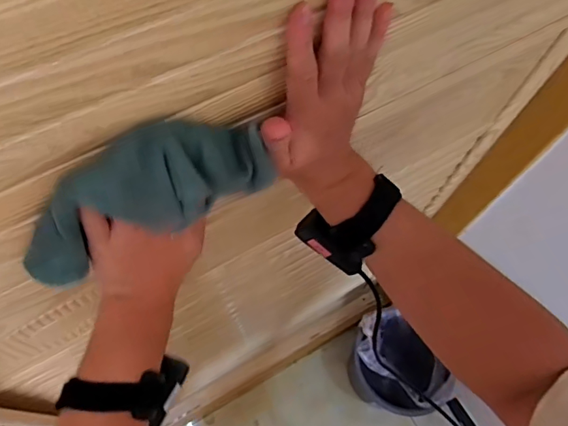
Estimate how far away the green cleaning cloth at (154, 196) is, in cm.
33.8
